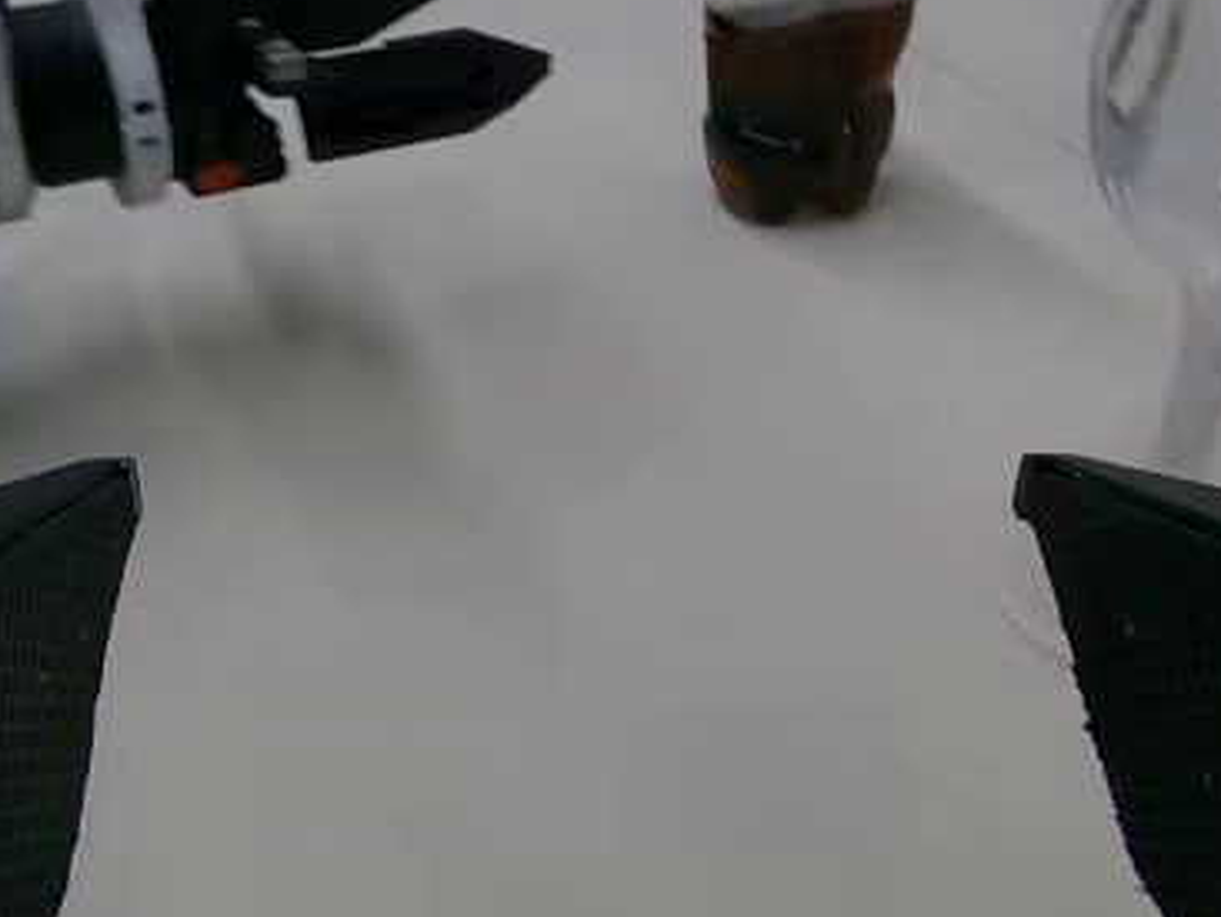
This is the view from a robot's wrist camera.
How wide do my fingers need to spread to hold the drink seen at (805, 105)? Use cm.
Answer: 5.9
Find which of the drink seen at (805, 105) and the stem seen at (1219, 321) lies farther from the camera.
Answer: drink
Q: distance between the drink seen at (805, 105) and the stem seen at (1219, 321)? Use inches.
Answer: 7.2
